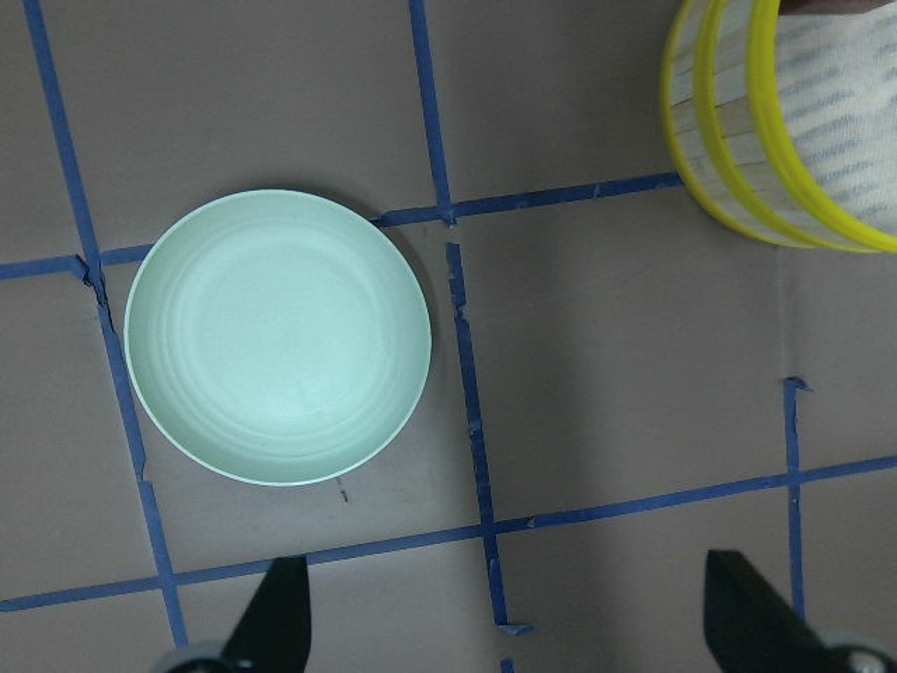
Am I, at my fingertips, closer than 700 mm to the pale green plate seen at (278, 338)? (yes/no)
yes
